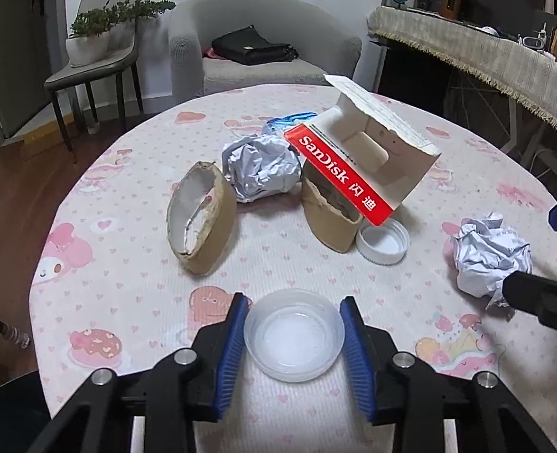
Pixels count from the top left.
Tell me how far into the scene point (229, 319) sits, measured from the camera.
approx. 100 mm

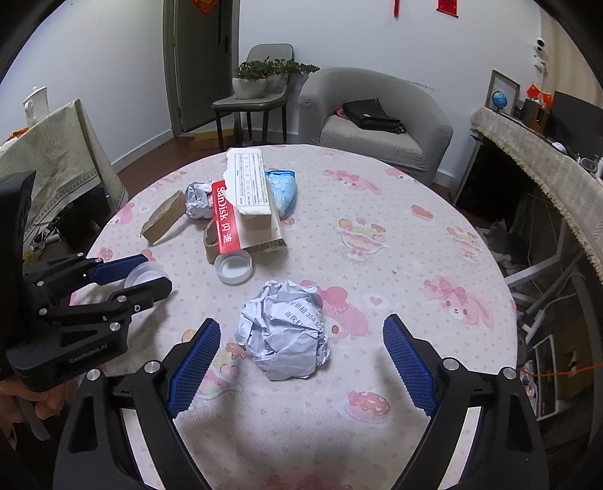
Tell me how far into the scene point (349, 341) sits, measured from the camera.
approx. 150 mm

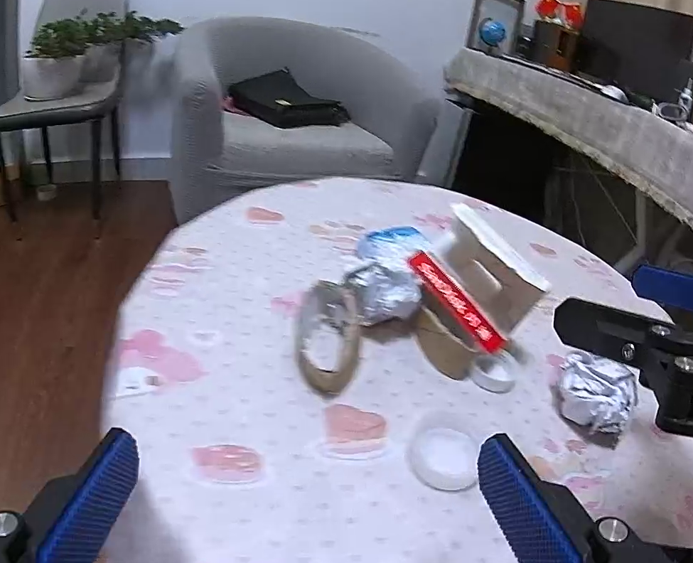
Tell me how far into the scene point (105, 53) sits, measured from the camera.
approx. 1162 mm

